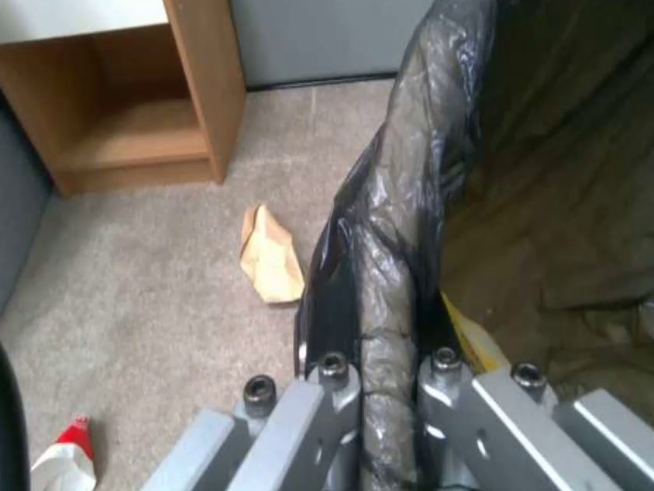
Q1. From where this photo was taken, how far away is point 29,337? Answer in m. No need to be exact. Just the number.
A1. 0.69

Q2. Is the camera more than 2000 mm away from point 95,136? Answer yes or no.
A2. no

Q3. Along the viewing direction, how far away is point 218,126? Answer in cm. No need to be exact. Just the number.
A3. 89

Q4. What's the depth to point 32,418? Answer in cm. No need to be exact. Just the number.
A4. 60

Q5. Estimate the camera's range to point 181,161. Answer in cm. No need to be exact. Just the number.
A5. 90

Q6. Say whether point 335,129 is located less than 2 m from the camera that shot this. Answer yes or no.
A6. yes

